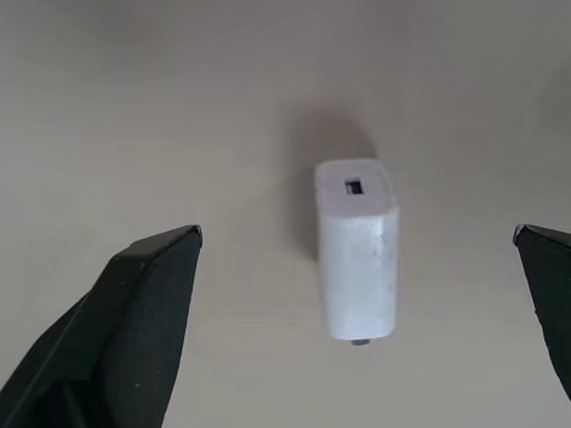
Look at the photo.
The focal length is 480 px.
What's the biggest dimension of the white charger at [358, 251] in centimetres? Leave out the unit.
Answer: 5.5
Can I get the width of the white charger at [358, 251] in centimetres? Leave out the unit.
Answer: 2.2
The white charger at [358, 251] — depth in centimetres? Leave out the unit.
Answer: 12.9
